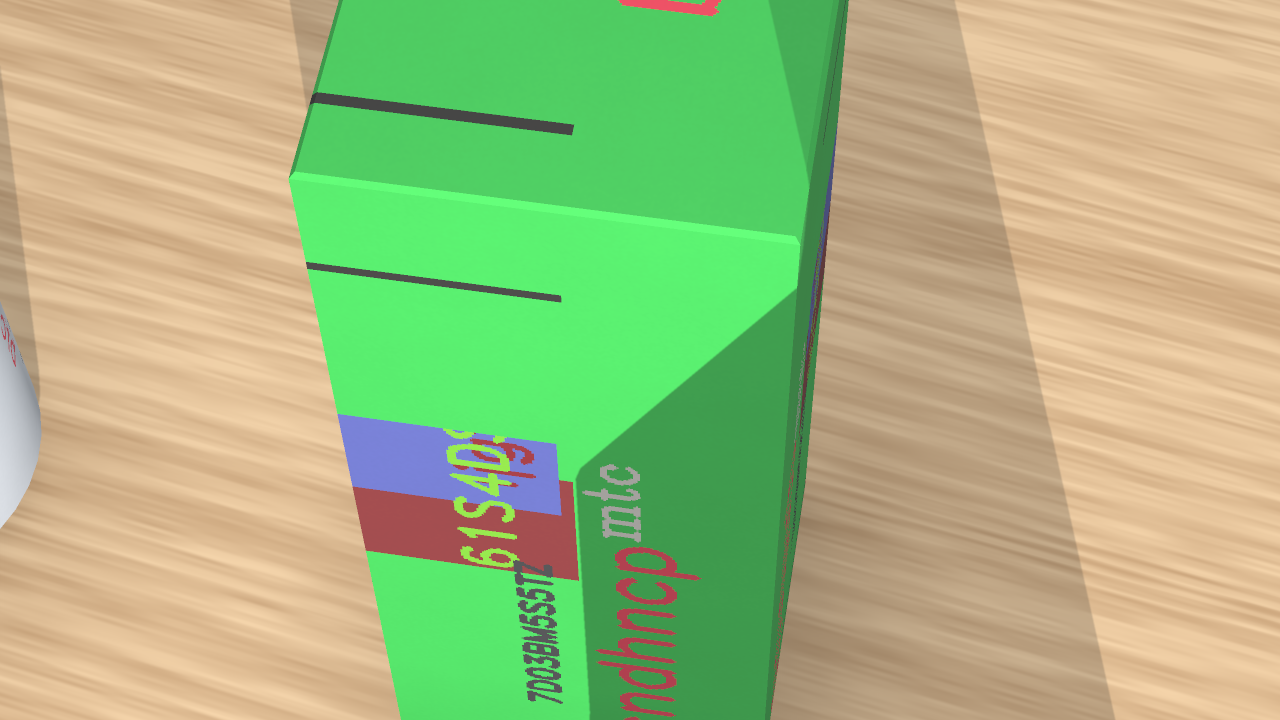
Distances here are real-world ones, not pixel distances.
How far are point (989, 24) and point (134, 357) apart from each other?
211 millimetres

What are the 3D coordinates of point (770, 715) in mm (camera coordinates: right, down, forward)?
(26, 70, 532)

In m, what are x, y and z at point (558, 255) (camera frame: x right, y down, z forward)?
(-0.011, -0.015, 0.374)

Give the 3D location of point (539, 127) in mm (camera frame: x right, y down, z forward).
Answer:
(-14, -32, 372)

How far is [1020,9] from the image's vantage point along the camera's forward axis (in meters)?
0.629

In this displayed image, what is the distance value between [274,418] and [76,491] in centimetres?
4.4

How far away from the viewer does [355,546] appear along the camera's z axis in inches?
21.92

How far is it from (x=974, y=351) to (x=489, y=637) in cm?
14.7

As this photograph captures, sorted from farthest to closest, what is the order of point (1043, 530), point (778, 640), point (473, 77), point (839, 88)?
point (1043, 530) > point (778, 640) > point (839, 88) > point (473, 77)

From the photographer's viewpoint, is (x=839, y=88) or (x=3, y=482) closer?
(x=839, y=88)

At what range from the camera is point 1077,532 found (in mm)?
557

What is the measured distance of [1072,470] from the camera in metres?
0.565

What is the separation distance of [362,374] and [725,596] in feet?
0.268

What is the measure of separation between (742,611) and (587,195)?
117 millimetres

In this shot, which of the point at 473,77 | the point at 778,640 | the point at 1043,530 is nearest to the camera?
the point at 473,77

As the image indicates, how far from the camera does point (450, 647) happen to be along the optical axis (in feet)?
1.613

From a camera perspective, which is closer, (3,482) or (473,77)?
(473,77)

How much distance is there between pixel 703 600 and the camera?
458mm

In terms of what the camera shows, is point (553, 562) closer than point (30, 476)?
Yes

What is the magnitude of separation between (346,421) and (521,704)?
0.338 ft

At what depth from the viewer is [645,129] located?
1.220 ft

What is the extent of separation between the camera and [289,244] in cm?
59.6

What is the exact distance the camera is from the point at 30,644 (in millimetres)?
546
